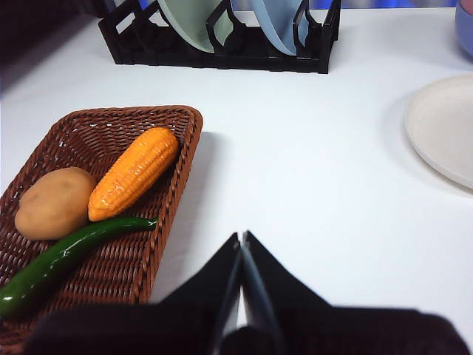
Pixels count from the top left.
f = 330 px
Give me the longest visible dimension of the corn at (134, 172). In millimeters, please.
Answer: ~128 millimeters.
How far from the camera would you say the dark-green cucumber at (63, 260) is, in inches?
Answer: ~12.0 inches.
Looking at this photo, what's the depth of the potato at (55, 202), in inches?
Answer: ~12.3 inches.
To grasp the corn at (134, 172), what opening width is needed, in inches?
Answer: ~1.7 inches.
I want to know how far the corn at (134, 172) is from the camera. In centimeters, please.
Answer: ~34.2 centimeters.
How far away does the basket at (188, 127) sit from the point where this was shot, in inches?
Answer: ~14.7 inches.
